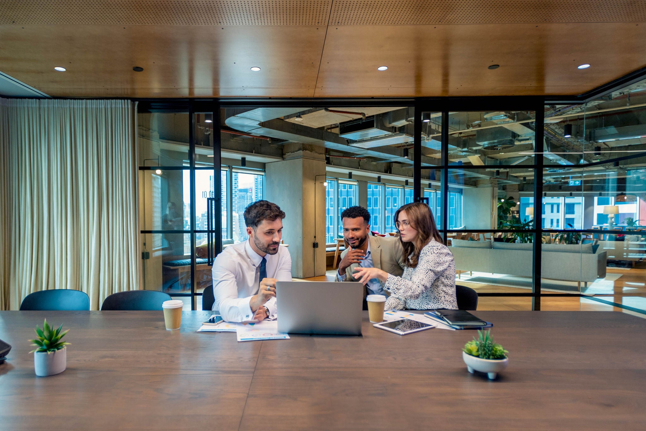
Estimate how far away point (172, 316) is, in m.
1.731
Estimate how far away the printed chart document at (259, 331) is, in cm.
169.5
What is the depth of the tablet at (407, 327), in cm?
177.6
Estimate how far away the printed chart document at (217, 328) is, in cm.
174.1
